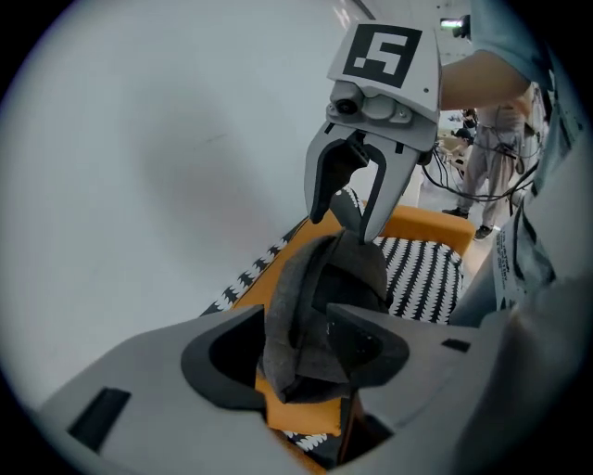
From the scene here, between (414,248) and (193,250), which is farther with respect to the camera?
(414,248)

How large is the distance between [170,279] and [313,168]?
1.295ft

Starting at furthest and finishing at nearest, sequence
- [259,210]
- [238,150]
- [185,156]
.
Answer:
[259,210] > [238,150] > [185,156]

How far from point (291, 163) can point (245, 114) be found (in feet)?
0.697

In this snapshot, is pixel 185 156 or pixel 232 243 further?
pixel 232 243

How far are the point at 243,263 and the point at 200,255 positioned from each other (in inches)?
5.16

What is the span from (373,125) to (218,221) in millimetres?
363

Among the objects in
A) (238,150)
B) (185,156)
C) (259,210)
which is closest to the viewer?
(185,156)

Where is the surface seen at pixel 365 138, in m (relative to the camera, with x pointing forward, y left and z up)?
(0.102, -0.061, 0.088)

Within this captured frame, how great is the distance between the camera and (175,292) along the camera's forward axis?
281 mm

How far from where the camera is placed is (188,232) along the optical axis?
0.283 m

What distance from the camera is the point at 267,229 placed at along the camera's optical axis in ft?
1.504

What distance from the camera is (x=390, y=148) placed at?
0.296 ft

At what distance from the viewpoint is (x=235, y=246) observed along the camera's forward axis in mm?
386

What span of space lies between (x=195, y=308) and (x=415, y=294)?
2.405ft

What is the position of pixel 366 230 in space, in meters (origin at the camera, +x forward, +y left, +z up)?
(0.118, -0.063, 0.006)

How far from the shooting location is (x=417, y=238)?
58.4cm

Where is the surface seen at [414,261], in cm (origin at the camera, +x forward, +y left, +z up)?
(50.5, -52.0, -10.6)

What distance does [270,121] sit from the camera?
347 mm

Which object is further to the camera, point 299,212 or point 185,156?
point 299,212

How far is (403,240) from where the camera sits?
0.616 m

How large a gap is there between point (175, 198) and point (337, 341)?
14.56 inches

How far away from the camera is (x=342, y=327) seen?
7.1cm
